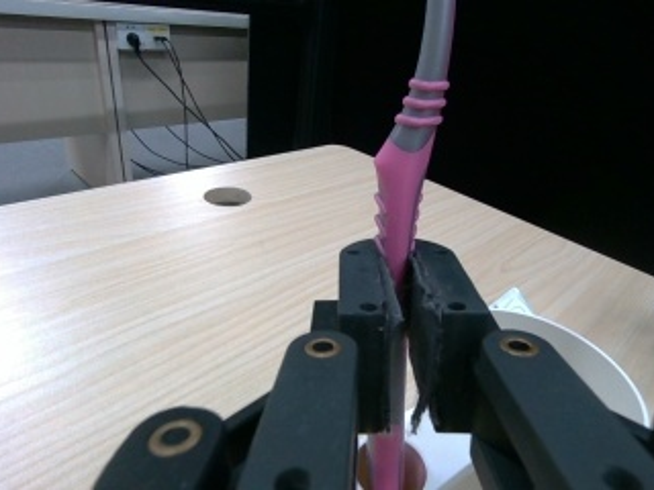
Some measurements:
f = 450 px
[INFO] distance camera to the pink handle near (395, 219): 9 cm.
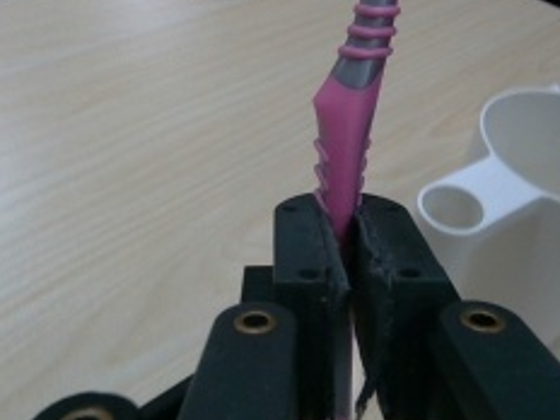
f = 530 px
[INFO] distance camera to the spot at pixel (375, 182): 31 cm.
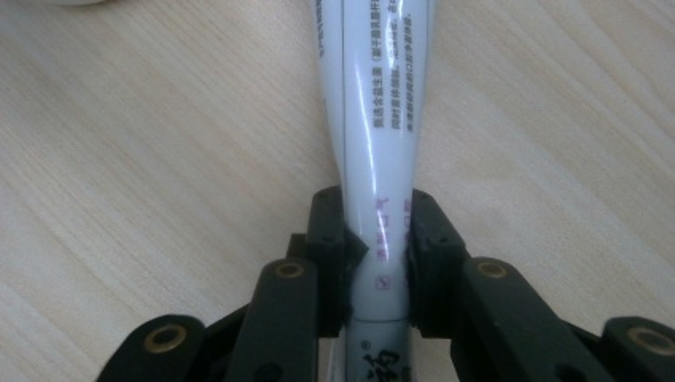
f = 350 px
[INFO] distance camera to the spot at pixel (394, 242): 8 cm.
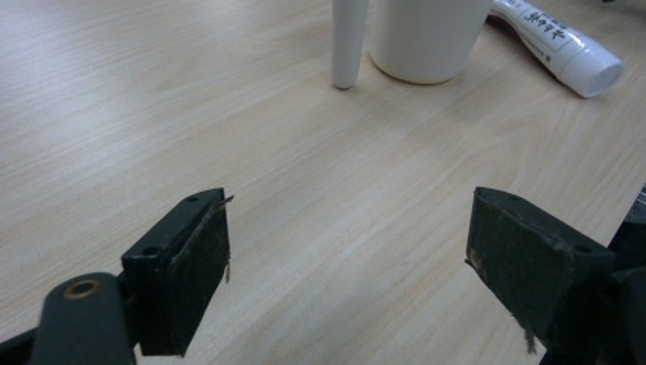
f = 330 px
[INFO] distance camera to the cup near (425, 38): 20 cm.
